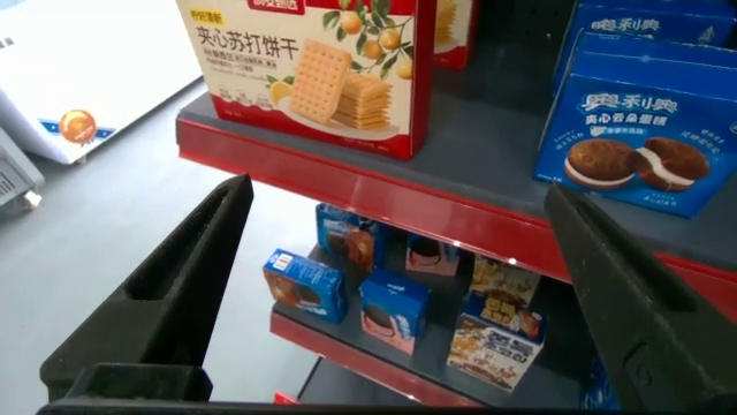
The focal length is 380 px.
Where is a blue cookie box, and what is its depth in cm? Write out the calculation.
Position in the image: (305, 271)
Opposite edges: (265, 266), (346, 301)
Apparent span = sqrt((346 - 265)^2 + (301 - 266)^2) = 88 px
Actual span ≈ 14.8 cm
Distance from the camera = focal length * actual span / apparent span = 380 * 14.8 / 88 = 63.9 cm
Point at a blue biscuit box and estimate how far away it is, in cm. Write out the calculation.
Position in the image: (638, 145)
Opposite edges: (627, 200), (663, 42)
Apparent span = sqrt((663 - 627)^2 + (200 - 42)^2) = 162 px
Actual span ≈ 10.9 cm
Distance from the camera = focal length * actual span / apparent span = 380 * 10.9 / 162 = 25.6 cm
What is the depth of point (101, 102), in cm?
172.1
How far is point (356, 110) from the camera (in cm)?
30.5
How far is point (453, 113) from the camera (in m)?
0.38
